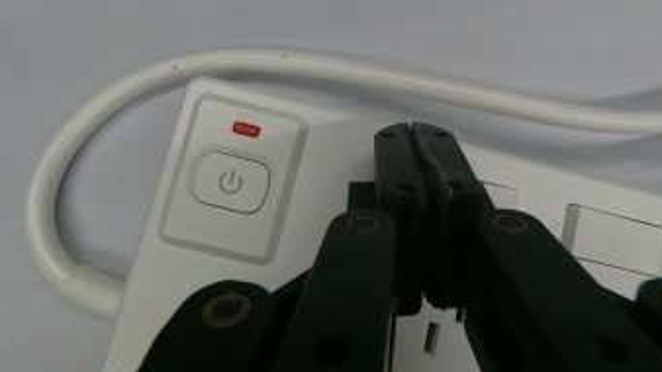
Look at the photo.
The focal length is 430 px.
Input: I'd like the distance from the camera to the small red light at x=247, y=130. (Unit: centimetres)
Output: 10.7 centimetres
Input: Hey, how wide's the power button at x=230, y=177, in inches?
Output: 0.7 inches
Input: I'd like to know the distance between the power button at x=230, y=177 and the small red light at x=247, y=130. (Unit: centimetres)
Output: 1.2 centimetres
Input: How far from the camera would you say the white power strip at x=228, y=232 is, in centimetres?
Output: 10.4 centimetres
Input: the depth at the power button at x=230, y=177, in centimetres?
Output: 10.5 centimetres
